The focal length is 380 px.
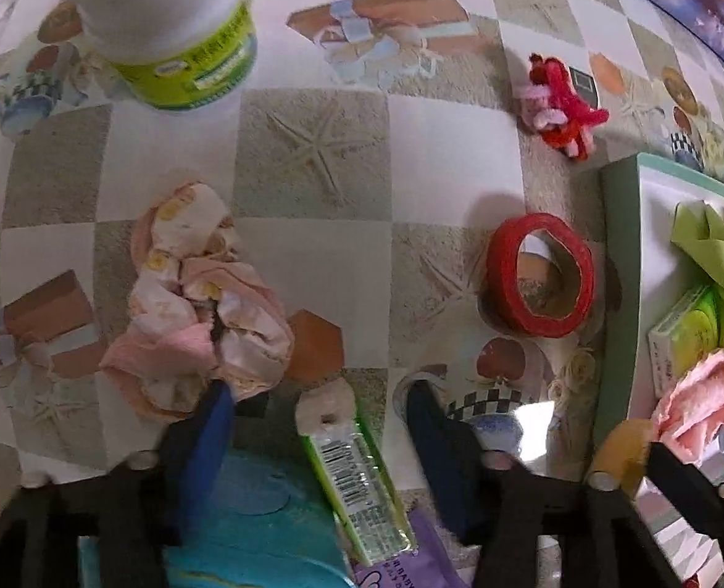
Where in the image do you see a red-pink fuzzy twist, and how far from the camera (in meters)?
(564,113), 0.148 meters

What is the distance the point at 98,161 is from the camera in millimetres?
137

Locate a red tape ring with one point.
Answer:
(539, 281)

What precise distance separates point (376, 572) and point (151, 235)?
174mm

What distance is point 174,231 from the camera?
12.4 centimetres

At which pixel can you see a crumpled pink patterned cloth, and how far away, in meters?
[193, 317], 0.123 meters

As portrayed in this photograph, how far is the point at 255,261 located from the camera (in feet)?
0.492

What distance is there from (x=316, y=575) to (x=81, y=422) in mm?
139

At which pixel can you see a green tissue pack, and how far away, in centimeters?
[349, 459], 10.9 centimeters

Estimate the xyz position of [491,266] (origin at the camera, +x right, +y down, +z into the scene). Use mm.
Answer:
(56, -12, 156)

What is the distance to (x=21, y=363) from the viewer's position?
5.20 inches

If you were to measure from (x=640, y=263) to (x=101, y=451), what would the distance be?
27.2 cm

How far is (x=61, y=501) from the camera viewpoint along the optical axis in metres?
0.055

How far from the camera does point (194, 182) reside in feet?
0.431

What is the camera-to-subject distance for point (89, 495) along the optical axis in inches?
2.32

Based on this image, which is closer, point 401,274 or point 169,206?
point 169,206

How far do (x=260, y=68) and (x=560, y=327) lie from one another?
181 millimetres

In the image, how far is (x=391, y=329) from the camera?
0.159m

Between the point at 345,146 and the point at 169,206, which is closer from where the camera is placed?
the point at 169,206

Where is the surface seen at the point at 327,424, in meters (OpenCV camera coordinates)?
(-0.010, 0.040, 0.111)

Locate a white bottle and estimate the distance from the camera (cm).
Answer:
[157,10], 7.2 cm

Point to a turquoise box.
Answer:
(243, 576)
